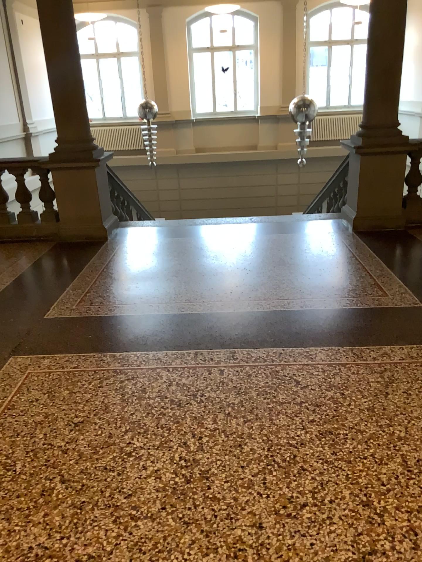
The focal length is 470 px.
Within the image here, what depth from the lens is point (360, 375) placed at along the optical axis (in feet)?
8.36

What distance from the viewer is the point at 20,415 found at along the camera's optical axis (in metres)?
2.37

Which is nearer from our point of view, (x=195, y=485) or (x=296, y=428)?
(x=195, y=485)

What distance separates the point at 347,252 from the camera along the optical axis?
4453 mm

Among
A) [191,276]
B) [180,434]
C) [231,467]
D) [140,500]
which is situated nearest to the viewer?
[140,500]

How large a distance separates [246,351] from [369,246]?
235cm

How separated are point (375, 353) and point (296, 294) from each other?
0.98 metres

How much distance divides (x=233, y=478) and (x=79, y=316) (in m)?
1.92

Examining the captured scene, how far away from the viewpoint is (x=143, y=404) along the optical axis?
241 cm

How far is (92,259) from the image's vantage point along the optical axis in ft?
15.4

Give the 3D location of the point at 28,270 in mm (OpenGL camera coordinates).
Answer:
(-1733, 46, -4453)

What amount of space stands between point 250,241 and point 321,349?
224 cm

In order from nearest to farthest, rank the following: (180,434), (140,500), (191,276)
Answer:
(140,500) < (180,434) < (191,276)

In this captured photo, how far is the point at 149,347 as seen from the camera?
9.65ft

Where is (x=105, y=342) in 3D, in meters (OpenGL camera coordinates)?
(-0.68, -0.44, -3.03)

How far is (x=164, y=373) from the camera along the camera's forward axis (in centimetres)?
266

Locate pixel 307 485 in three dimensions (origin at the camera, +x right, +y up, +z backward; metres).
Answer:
(0.39, -0.84, -1.85)

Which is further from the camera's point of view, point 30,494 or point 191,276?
point 191,276

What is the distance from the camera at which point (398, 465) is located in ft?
6.34

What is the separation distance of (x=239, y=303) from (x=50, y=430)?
170 cm

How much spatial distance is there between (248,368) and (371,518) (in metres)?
1.09

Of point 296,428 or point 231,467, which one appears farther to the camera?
point 296,428

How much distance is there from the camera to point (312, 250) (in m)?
4.54
